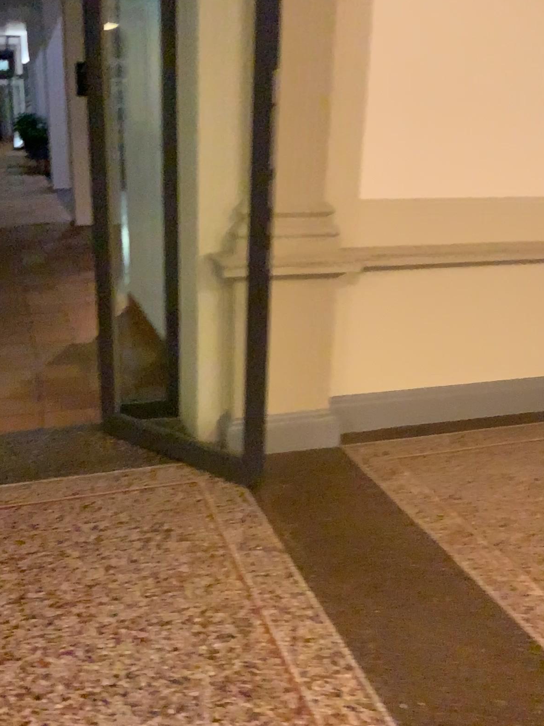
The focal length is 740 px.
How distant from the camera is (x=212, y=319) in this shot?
315 cm

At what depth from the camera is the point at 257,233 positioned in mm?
2706

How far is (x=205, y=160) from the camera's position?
2999 millimetres

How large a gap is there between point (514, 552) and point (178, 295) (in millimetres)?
1714

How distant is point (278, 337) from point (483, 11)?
5.49 feet

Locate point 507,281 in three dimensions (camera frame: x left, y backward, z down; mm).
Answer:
(-1178, -3735, -407)

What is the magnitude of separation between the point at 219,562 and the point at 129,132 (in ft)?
10.8

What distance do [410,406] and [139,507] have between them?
153 cm

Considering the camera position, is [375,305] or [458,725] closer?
[458,725]

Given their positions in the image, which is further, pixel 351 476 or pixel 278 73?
pixel 351 476

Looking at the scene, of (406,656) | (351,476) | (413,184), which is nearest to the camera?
(406,656)

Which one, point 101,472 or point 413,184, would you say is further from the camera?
point 413,184

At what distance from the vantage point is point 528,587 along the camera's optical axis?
2436 mm

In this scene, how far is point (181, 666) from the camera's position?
201 cm

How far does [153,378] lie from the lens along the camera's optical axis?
413 cm

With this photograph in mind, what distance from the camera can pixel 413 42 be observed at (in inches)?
125

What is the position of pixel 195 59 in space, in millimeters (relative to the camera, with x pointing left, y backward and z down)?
(304, -2920, -1201)

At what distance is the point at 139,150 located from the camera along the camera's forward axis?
4.77 m

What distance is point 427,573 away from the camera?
2484 millimetres

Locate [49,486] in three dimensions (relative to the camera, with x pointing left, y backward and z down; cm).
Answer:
(88, -293, 49)

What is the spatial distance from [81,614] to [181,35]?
86.0 inches

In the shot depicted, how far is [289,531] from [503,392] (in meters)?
1.69

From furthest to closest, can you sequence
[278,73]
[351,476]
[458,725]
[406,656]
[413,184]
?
1. [413,184]
2. [351,476]
3. [278,73]
4. [406,656]
5. [458,725]
